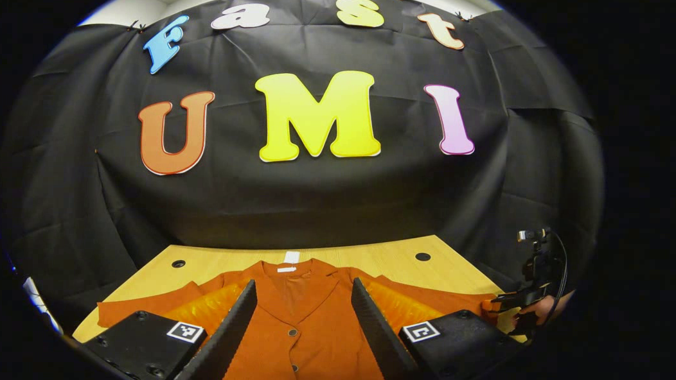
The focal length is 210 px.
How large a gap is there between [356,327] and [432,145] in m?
0.604

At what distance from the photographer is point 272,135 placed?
0.523m

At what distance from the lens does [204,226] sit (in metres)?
0.571

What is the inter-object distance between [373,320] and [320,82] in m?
0.609

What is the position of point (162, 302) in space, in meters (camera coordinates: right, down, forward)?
(-0.416, 0.317, 0.285)

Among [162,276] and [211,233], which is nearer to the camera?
[162,276]

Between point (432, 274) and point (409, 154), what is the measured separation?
1.303 feet

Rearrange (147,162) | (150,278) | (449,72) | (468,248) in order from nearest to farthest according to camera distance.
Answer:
(150,278) < (147,162) < (449,72) < (468,248)

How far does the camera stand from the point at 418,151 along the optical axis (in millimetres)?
597

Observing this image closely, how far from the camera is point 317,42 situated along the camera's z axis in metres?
0.487

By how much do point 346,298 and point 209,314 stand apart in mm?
411

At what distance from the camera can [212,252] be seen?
0.594 metres

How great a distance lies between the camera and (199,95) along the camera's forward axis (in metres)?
0.468

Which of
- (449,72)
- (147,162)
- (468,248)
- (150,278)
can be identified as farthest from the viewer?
(468,248)

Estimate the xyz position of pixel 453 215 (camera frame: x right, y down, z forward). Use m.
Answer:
(0.457, 0.105, 0.706)

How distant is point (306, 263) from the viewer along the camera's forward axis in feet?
1.891

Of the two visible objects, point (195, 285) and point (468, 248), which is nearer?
point (195, 285)

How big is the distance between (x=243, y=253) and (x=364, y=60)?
82.5 cm

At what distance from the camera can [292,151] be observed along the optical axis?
54.1 cm

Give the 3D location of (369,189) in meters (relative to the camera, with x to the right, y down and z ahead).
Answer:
(0.093, -0.004, 0.605)

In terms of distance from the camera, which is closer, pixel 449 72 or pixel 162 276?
pixel 162 276

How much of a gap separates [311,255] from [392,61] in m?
0.773

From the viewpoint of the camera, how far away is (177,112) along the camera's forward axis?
46.1cm
